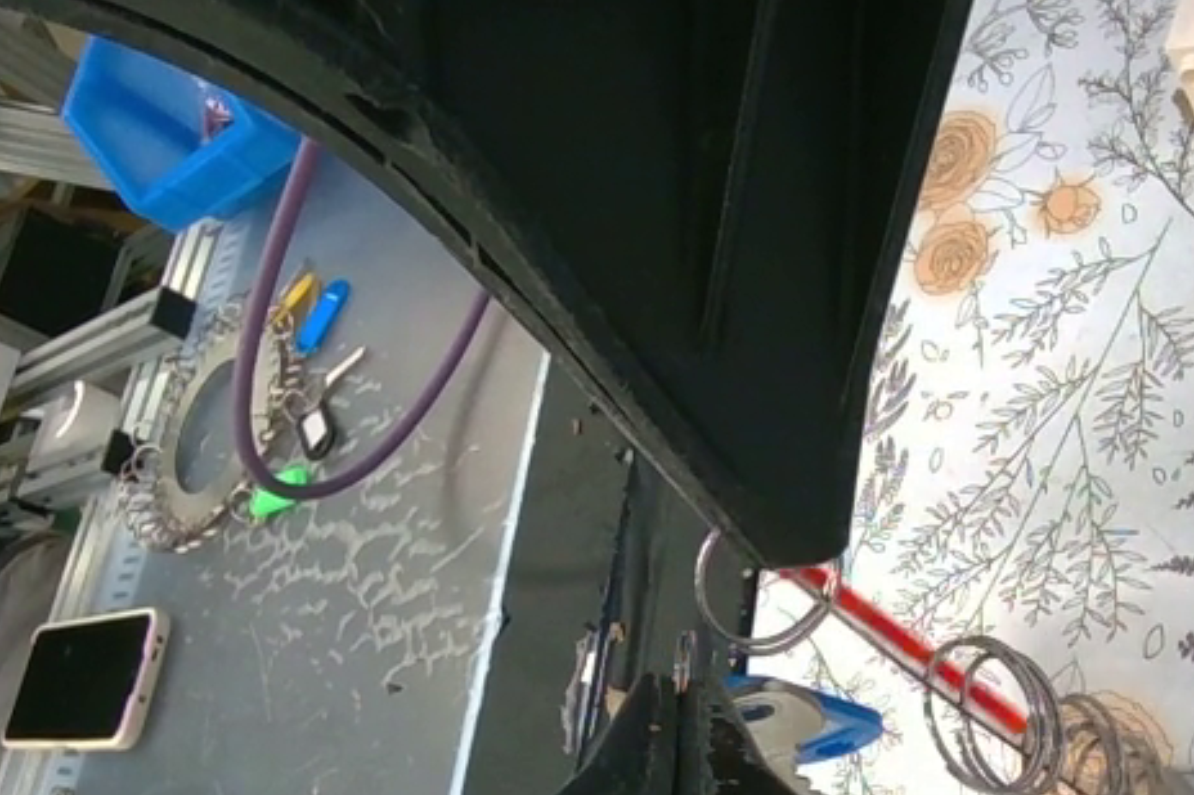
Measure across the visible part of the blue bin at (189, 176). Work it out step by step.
Real size ≈ 14.5 cm
Edge pixels: (67, 96), (260, 192)
Apparent size = √((260 - 67)² + (192 - 96)²) = 216 px
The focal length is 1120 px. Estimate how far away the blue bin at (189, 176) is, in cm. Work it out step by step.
Depth = focal length · real size / apparent size = 1120 · 14.5 / 216 = 75.2 cm
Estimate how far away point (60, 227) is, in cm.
271.9
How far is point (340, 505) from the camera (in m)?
0.551
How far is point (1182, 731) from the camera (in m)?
0.272
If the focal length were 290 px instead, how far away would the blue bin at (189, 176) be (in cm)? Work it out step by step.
Depth = focal length · real size / apparent size = 290 · 14.5 / 216 = 19.5 cm
